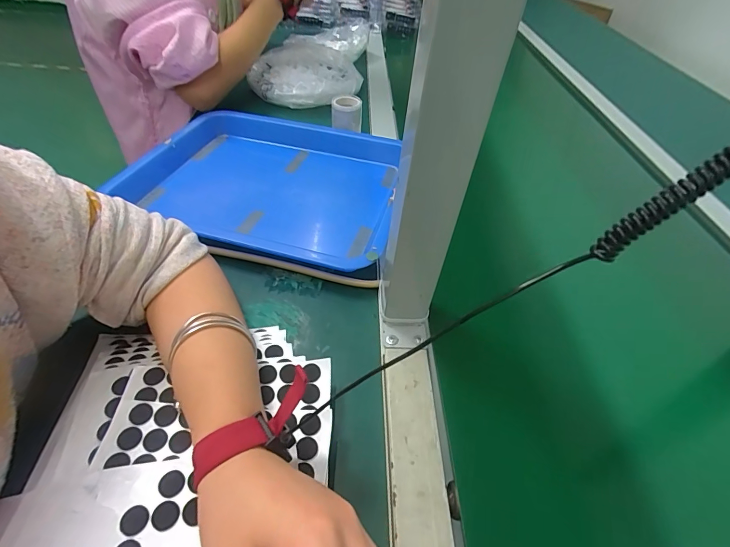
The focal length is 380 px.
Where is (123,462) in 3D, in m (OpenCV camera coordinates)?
(-0.156, 0.122, 0.242)

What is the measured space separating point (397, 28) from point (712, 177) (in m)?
1.106

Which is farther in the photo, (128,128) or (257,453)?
(128,128)

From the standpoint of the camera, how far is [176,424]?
0.856ft

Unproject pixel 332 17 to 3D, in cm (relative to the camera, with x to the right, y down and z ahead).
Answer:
(-8.4, -66.7, 97.8)

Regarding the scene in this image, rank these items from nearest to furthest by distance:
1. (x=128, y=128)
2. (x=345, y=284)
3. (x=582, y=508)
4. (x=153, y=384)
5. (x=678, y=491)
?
1. (x=153, y=384)
2. (x=345, y=284)
3. (x=678, y=491)
4. (x=582, y=508)
5. (x=128, y=128)

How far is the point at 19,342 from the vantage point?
24.6 centimetres

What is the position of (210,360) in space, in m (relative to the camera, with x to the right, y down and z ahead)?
(-0.099, 0.056, 0.241)

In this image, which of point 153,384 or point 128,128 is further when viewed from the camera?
point 128,128

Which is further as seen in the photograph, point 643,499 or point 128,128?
point 128,128

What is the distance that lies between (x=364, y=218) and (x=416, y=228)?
0.532 ft

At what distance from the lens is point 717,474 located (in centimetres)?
47.1

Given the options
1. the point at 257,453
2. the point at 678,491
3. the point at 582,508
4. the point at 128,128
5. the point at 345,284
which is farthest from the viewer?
the point at 128,128

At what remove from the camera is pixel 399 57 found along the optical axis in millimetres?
1000

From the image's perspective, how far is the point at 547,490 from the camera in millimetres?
592

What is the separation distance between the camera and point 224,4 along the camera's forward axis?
651mm

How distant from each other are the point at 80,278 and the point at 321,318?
18.5 cm

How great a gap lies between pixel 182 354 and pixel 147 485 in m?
0.079

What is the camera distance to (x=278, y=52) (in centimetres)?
70.6

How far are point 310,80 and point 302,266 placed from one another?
1.360ft

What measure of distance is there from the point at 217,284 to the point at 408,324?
17.2cm

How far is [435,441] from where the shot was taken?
0.283 m

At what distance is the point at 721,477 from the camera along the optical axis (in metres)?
0.467
